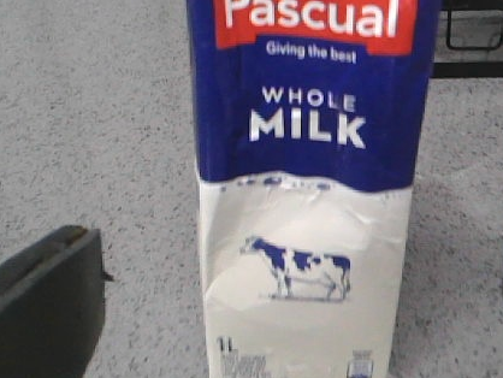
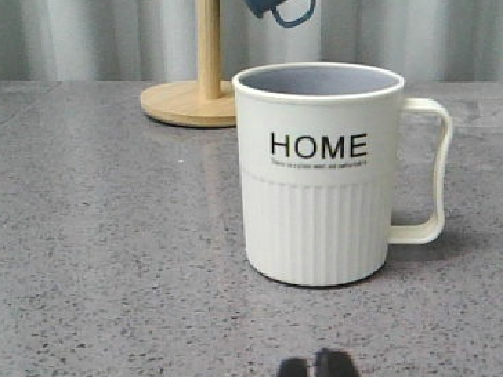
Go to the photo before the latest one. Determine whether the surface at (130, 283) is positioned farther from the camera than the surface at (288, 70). yes
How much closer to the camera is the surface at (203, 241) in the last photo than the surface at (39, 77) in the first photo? 95 mm
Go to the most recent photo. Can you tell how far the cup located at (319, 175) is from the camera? 307 mm
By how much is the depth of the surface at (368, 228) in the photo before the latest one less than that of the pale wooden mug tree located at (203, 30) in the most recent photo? 427 mm
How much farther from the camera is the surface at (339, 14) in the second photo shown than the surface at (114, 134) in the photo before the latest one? 355 mm
